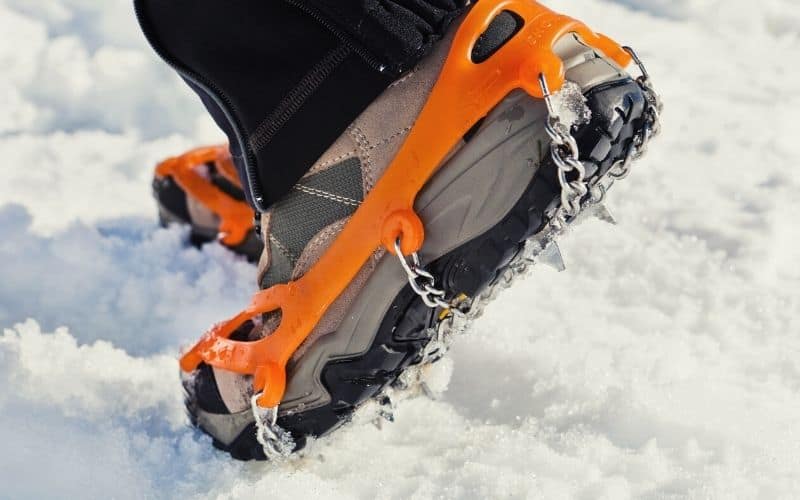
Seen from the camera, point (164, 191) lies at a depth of 114.1 cm.
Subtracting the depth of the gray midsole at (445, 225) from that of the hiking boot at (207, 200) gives 43.1 cm.
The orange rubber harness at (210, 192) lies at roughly 112.0 cm from the camera.
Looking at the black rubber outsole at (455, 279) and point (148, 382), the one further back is point (148, 382).
